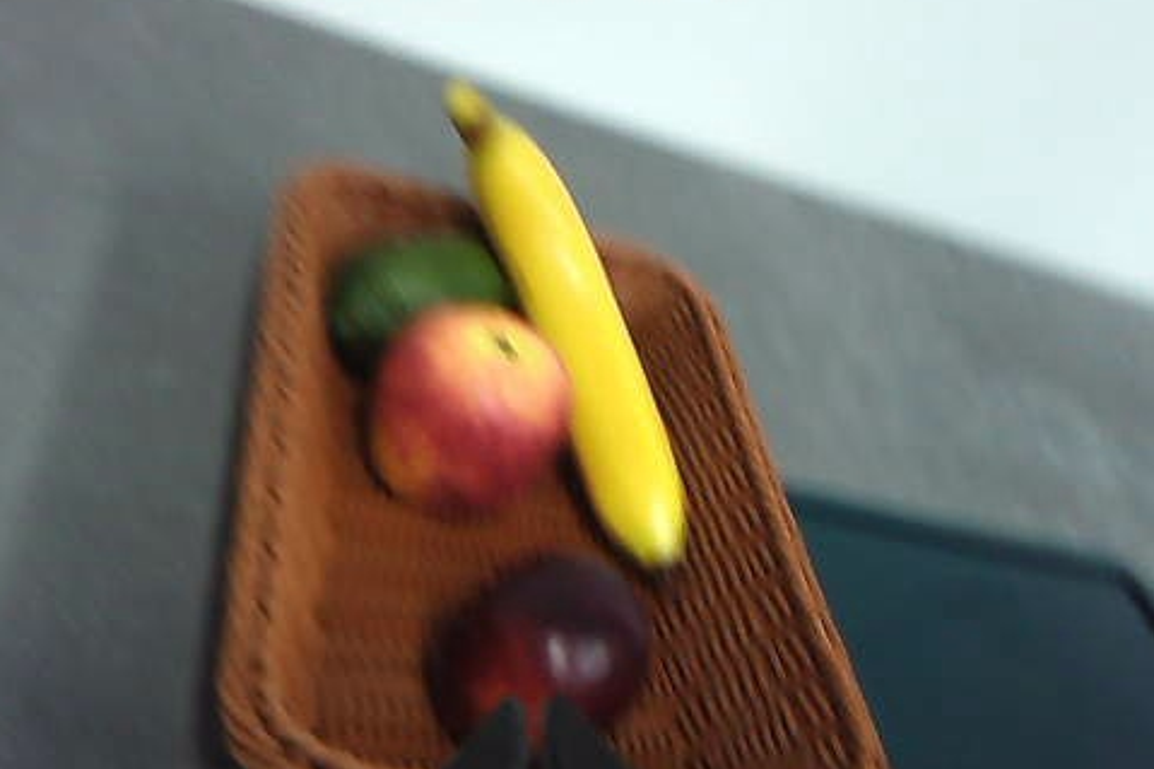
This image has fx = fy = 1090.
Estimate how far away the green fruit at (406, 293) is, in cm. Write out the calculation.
Real size ≈ 7.1 cm
Opposite edges: (332, 326), (493, 256)
Size in pixels = √((493 - 332)² + (326 - 256)²) = 176 px
Depth = focal length × real size / size in pixels = 1090 × 7.1 / 176 = 44.0 cm
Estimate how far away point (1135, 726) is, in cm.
49.0
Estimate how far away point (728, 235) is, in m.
0.68
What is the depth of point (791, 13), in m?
0.71
